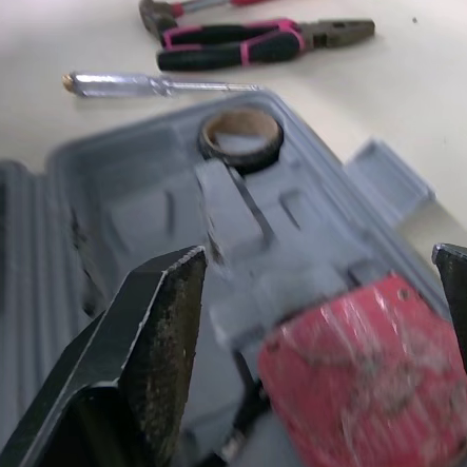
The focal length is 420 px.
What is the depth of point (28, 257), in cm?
16.5
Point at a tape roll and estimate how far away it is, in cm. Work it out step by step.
Pixel: (244, 136)
Opposite edges: (205, 122), (279, 154)
Apparent size = sqrt((279 - 205)**2 + (154 - 122)**2) = 81 px
Actual size ~ 4.3 cm
Depth = focal length * actual size / apparent size = 420 * 4.3 / 81 = 22.3 cm
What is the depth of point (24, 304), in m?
0.153
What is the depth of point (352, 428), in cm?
11.2
